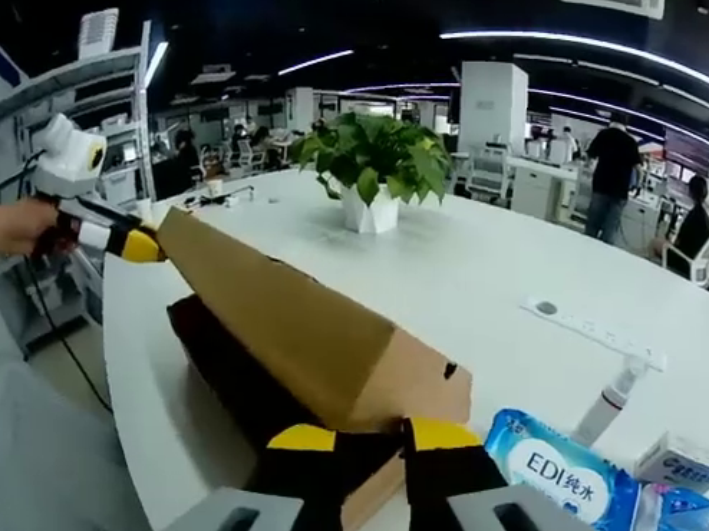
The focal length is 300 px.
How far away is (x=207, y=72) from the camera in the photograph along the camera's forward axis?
461.8 centimetres

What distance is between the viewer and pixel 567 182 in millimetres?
2500

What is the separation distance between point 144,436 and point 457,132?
6138 mm

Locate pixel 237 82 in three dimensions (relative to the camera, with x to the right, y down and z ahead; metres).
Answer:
(-2.668, -4.130, 5.530)

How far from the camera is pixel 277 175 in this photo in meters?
1.628

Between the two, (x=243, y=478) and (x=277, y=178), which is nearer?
(x=243, y=478)

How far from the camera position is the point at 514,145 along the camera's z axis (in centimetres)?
464.0

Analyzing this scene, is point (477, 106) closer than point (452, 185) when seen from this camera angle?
No

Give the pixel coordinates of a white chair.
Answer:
(43, 492)

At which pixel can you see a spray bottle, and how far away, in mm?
[603,399], 174 mm

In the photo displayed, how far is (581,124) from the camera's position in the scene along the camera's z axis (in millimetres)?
4350

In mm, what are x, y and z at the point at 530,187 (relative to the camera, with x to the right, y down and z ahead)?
(1742, -818, 2598)

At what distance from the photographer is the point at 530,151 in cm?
452.7

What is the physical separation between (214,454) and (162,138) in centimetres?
700.9

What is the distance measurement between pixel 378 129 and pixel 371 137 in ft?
0.108

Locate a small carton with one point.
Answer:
(682,461)

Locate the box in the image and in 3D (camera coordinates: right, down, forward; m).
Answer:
[373,492], at (0.010, 0.148, 0.157)

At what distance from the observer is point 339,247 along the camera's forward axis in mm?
663

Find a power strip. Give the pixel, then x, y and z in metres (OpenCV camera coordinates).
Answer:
(589,332), at (0.374, 0.101, 0.367)

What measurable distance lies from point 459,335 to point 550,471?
23.7cm

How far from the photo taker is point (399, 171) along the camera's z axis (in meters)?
0.630

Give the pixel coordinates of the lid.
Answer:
(302, 327)

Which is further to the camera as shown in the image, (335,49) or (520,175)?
(335,49)
